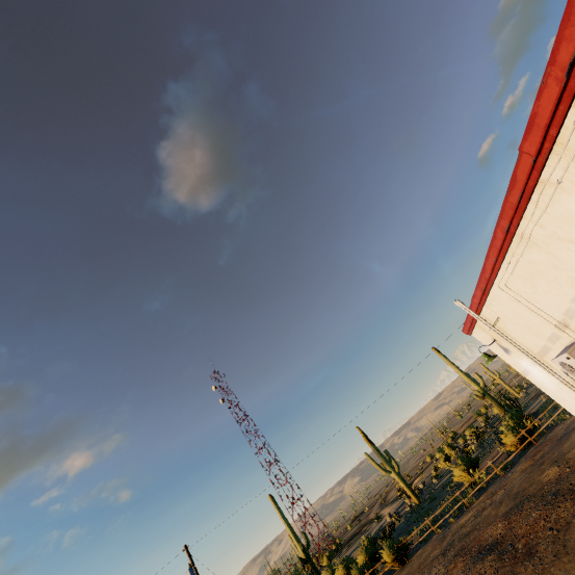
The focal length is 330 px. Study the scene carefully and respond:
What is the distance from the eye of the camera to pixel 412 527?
1085 inches

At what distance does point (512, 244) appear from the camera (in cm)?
508

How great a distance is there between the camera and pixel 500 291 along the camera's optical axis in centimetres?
654

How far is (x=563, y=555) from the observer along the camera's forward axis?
7981 millimetres

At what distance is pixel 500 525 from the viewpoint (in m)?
12.1

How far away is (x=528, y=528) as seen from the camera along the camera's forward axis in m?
10.4

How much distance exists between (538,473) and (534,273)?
43.7ft

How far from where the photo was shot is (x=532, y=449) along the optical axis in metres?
18.4

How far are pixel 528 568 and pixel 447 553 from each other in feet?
24.1

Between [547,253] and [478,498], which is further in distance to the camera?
[478,498]

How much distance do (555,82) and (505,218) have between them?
2.13 m

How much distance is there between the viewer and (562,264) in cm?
454

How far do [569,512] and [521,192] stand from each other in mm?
10527

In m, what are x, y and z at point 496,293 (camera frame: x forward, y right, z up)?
(6.75, 4.24, -0.13)

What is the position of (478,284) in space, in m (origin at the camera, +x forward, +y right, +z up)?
(6.84, 3.94, 0.06)

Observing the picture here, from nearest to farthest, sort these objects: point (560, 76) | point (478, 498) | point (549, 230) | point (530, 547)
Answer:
point (560, 76) → point (549, 230) → point (530, 547) → point (478, 498)

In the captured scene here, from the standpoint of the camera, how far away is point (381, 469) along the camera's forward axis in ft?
119

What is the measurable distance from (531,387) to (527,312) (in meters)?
60.8

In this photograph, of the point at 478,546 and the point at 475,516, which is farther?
the point at 475,516

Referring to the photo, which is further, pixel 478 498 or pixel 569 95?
pixel 478 498

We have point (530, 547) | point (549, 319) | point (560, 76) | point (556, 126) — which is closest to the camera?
point (560, 76)

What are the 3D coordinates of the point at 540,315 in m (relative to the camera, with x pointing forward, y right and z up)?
(6.03, 4.58, -0.51)

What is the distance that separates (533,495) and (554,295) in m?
11.3
